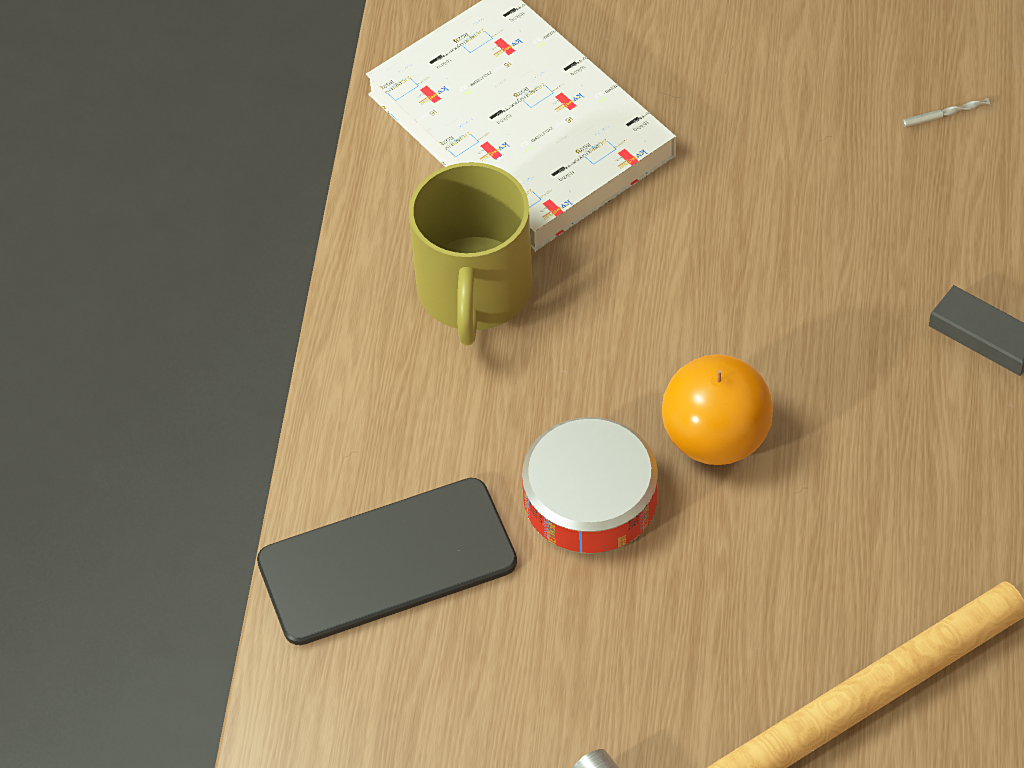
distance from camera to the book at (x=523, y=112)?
190 cm
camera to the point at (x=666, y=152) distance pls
190 cm
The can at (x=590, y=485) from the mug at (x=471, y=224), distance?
23 cm
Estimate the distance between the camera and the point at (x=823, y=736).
163 cm
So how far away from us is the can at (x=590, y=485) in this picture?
171 cm
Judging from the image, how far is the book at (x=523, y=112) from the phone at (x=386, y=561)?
36 cm
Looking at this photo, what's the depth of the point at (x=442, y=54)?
193 cm
